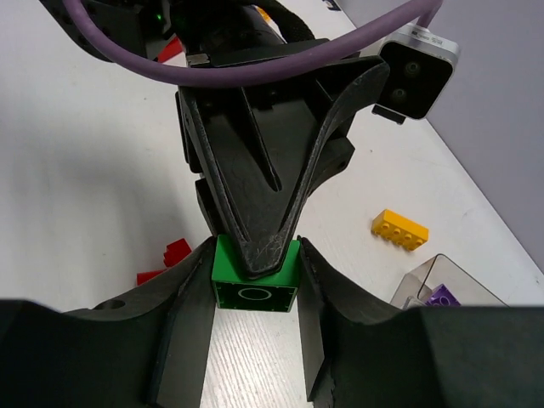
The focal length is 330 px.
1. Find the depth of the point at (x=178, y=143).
17.0 inches.
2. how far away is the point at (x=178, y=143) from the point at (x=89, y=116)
4.5 inches.
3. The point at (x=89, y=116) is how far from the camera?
16.4 inches.
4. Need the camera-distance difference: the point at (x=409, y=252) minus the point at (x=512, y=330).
16.1 inches.
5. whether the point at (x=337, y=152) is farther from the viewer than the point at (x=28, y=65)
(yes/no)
No.
